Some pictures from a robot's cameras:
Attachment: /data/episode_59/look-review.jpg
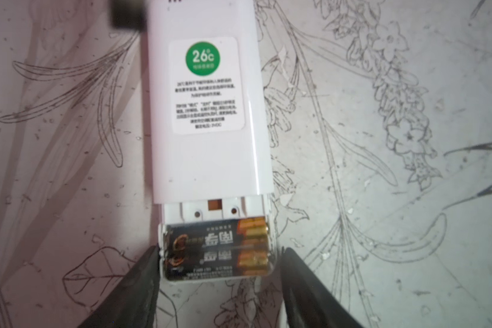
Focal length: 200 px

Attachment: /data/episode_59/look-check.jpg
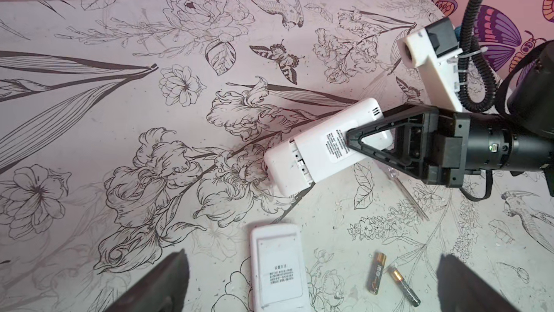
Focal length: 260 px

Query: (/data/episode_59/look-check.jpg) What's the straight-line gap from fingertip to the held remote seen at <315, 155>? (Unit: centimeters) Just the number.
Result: 18.3
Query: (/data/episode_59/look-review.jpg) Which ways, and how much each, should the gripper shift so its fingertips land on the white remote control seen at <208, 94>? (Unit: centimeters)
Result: left by 0.4, up by 6.6, forward by 3.0
